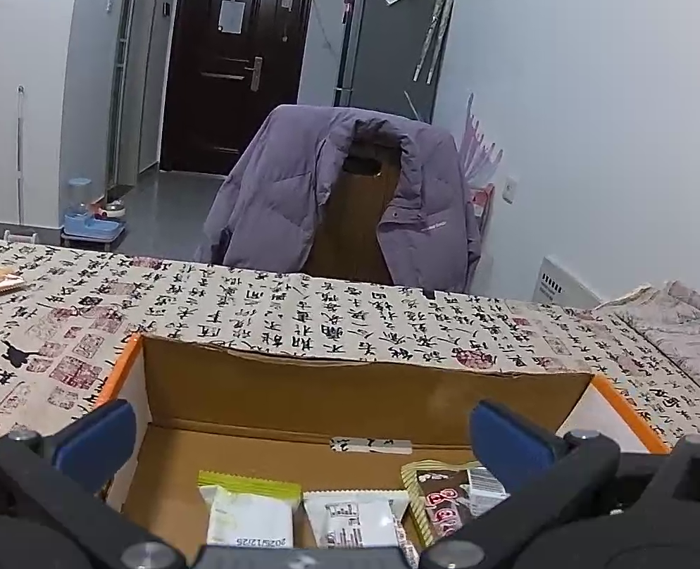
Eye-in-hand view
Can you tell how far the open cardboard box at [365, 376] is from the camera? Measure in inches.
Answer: around 13.1 in
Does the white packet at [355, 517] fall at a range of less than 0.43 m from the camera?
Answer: yes
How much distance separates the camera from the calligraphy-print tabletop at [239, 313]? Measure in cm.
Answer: around 51.2 cm
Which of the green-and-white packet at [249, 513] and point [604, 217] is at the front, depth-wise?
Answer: the green-and-white packet at [249, 513]
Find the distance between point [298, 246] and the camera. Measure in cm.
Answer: around 114.1 cm
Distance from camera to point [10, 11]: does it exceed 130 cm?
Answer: yes
